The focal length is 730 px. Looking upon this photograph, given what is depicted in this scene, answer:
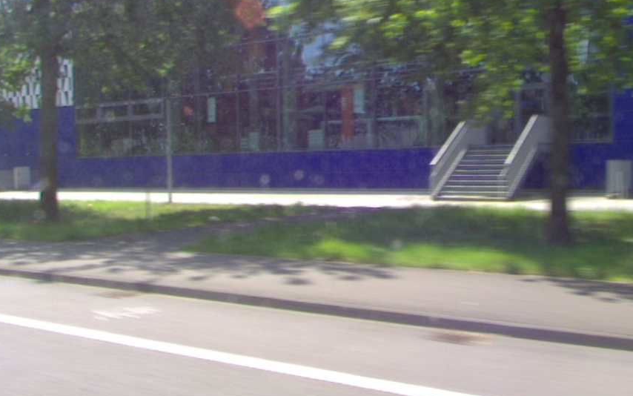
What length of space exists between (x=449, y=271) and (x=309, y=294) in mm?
2300

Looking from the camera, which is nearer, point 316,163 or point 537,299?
point 537,299

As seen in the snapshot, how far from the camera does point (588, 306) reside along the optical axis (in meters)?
7.52

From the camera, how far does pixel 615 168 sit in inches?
906

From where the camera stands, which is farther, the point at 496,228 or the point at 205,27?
the point at 205,27

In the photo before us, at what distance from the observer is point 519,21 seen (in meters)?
17.7

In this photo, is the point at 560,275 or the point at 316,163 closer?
the point at 560,275

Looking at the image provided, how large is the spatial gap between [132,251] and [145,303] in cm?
461

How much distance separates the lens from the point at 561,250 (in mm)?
11618

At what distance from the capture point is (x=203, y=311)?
857 centimetres

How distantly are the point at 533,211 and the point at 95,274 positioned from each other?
11854 mm

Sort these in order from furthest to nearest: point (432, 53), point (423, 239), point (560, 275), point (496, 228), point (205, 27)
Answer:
point (205, 27) → point (496, 228) → point (432, 53) → point (423, 239) → point (560, 275)

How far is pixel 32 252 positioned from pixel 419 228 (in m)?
7.94

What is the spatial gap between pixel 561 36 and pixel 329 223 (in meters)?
6.83

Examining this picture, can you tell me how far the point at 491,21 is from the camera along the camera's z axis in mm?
15248

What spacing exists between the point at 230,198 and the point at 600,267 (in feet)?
73.1

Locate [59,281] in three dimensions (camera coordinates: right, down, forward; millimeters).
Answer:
(-3798, 1190, 11200)

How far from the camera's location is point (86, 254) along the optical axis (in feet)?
43.4

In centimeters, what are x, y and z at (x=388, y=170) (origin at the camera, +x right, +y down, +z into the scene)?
(316, -116, 3148)

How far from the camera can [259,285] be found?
9.60 m

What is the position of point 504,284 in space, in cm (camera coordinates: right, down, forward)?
(236, 104, 900)

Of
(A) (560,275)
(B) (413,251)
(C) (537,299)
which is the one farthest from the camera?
(B) (413,251)

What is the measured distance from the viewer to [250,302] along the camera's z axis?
29.5 ft
